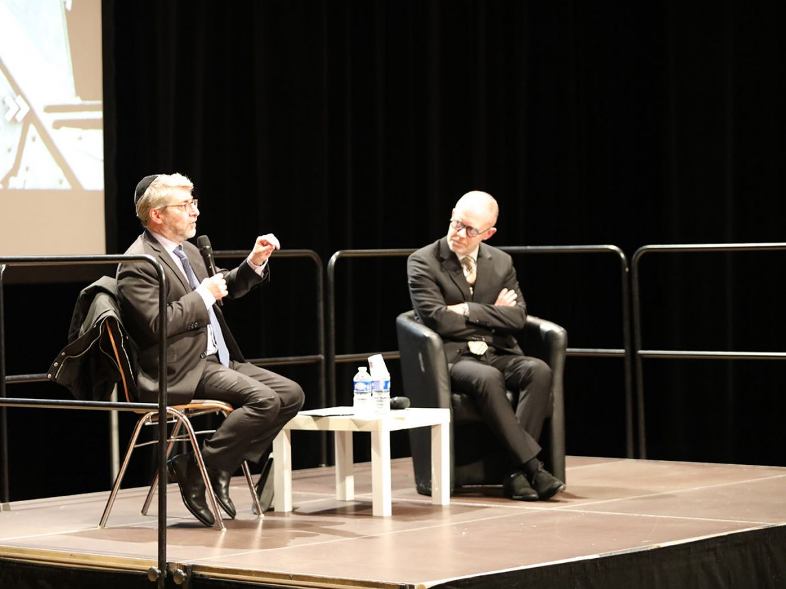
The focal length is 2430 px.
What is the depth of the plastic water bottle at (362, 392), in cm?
815.1
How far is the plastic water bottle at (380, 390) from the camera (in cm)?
813.7
